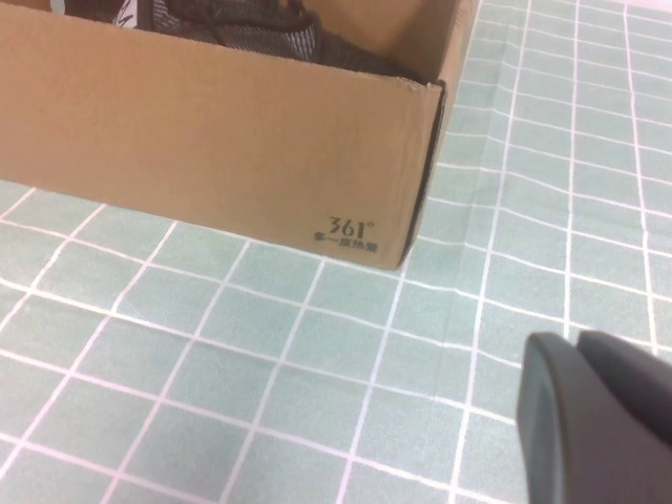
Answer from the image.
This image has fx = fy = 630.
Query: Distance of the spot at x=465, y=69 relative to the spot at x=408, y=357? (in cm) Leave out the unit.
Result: 30.7
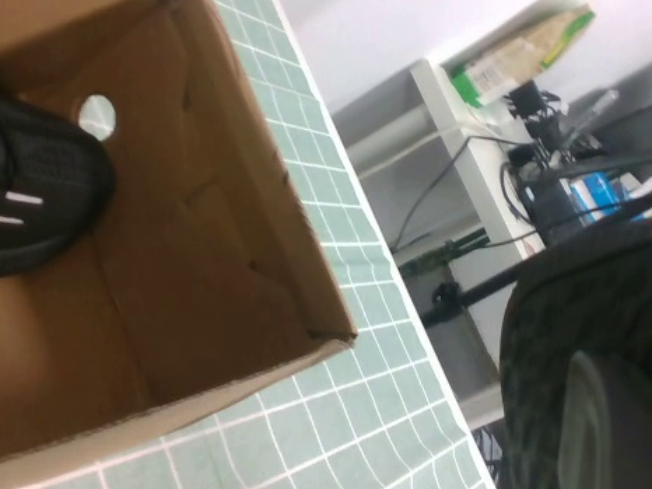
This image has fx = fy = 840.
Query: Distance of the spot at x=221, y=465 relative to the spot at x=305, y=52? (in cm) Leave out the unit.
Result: 67.1
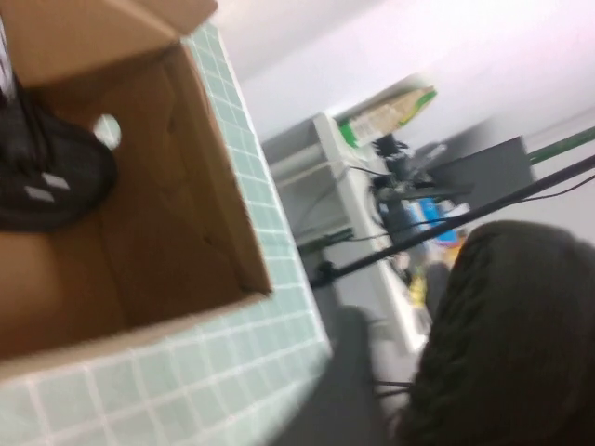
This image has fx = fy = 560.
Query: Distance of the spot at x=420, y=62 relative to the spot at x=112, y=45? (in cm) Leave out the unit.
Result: 86.3
